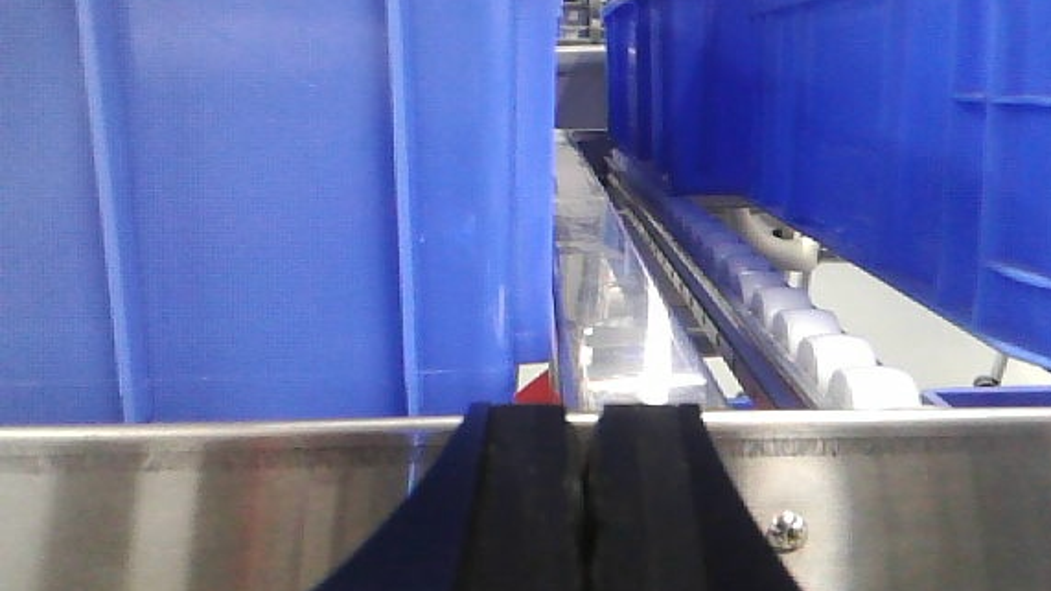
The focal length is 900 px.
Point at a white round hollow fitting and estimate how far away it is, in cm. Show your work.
Position in the image: (877, 387)
Edges: (829, 387), (917, 387)
Size in the image = 917 − 829 = 88 px
Real size ≈ 3.0 cm
Depth = focal length × real size / size in the image = 900 × 3.0 / 88 = 30.7 cm
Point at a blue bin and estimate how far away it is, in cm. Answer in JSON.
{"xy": [277, 105], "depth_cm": 20.9}
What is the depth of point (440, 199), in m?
0.220
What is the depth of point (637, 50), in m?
0.734
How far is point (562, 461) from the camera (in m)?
0.096
